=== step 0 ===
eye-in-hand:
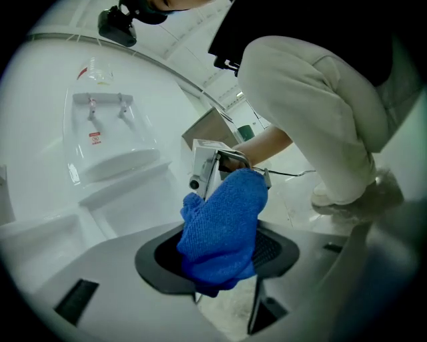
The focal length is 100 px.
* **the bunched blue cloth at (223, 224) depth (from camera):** 0.063 m
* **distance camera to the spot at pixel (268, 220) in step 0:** 0.352 m
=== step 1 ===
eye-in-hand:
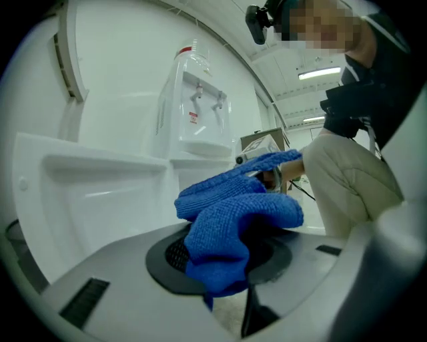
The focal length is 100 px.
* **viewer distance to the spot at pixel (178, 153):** 0.271 m
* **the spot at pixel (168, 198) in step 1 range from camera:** 0.254 m
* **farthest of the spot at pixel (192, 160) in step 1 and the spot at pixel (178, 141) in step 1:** the spot at pixel (192, 160) in step 1
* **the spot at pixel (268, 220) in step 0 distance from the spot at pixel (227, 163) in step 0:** 0.343 m
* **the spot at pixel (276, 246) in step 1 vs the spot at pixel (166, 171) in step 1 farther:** the spot at pixel (166, 171) in step 1
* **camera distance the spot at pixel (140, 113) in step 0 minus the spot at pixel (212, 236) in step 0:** 0.263 m
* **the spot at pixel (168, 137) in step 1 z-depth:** 0.265 m
